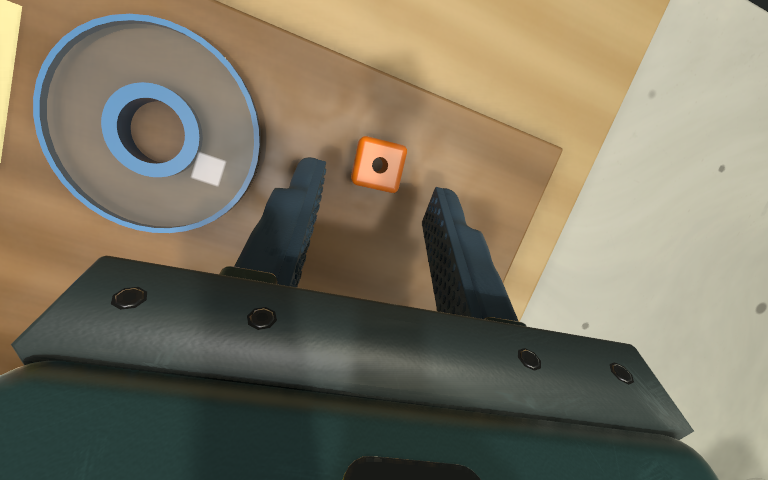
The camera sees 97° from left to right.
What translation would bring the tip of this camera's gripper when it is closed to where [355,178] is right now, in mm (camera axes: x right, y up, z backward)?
(-11, 9, -15)

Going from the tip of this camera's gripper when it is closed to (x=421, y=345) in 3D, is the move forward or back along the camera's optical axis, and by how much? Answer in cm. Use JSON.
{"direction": "back", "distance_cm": 8.9}

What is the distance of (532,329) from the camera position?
0.073 m

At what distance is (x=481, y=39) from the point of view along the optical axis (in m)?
0.188

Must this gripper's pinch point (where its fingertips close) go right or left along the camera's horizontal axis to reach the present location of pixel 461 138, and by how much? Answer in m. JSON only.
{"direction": "right", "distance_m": 0.046}

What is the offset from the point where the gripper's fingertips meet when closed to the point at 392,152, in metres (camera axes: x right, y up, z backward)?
(0.007, 0.022, -0.014)

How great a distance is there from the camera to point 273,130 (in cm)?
17.9

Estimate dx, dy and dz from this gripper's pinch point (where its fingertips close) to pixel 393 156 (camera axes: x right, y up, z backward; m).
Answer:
(0.008, 0.020, -0.015)

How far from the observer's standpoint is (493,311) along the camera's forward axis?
3.66 inches

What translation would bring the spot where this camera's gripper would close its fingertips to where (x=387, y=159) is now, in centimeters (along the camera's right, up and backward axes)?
(0.5, 1.8, -1.5)

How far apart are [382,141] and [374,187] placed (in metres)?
0.022

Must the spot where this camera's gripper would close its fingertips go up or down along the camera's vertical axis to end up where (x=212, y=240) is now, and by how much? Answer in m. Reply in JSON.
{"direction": "down", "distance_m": 0.021}

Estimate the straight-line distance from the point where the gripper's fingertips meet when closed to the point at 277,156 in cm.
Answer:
6.6

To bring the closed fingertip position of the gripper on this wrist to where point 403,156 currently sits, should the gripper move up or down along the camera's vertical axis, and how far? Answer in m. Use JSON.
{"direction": "up", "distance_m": 0.020}

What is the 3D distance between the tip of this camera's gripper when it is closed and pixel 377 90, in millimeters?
65

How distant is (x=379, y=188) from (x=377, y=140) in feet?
0.075

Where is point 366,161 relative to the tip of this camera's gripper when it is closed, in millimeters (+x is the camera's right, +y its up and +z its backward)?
(-5, 17, -14)

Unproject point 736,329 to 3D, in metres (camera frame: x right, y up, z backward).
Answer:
(0.316, -0.080, -0.307)

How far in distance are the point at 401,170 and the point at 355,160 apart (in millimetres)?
23

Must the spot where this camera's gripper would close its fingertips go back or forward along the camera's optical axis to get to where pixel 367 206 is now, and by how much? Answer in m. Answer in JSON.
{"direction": "forward", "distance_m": 0.043}
